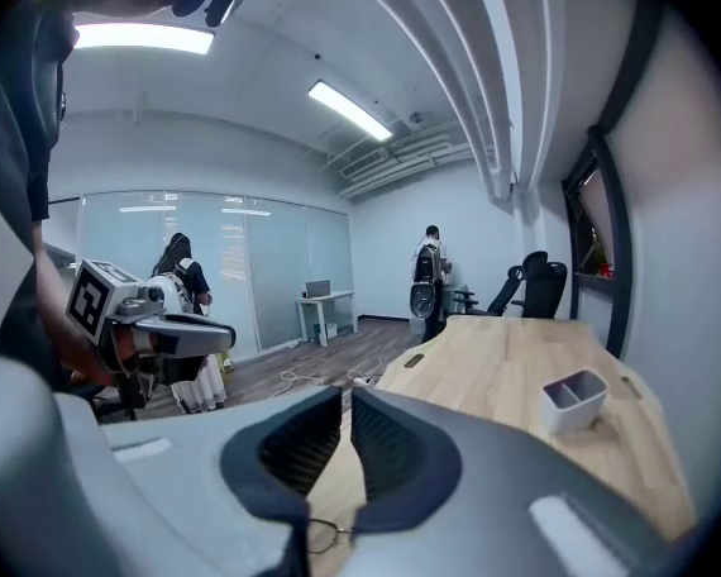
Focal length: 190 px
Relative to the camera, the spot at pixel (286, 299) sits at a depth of 298 centimetres.
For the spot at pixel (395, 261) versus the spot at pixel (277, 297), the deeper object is the spot at pixel (395, 261).
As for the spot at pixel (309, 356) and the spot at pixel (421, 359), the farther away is the spot at pixel (309, 356).
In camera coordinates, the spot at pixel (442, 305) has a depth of 279 centimetres.
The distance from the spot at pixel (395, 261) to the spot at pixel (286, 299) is 211 centimetres.
